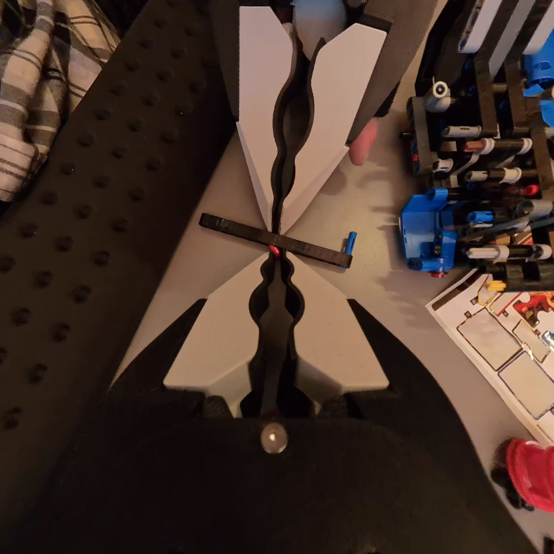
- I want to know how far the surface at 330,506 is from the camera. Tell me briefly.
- I'd say 4.1 cm.
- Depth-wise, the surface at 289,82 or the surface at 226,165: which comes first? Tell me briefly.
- The surface at 289,82 is nearer the lens.
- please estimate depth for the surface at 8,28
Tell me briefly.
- I'd estimate 12.6 cm.
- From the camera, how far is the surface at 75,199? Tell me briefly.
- That's 13.8 cm.
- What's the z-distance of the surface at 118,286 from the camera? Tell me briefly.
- It's 13.1 cm away.
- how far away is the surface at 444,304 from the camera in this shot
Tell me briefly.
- Its depth is about 15.0 cm.
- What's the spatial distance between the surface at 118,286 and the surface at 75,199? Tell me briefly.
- Looks like 6.0 cm.
